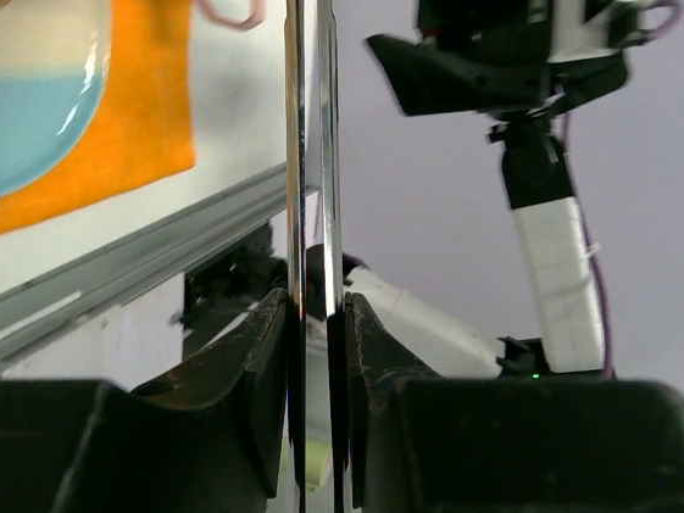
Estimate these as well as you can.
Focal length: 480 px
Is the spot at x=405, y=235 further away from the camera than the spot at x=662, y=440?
yep

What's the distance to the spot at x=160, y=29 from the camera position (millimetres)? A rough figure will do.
~380mm

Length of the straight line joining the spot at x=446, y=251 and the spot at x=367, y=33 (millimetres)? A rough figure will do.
~375mm

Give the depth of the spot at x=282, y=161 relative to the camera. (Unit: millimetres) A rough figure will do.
~686mm

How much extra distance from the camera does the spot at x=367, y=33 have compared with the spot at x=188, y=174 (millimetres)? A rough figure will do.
~258mm

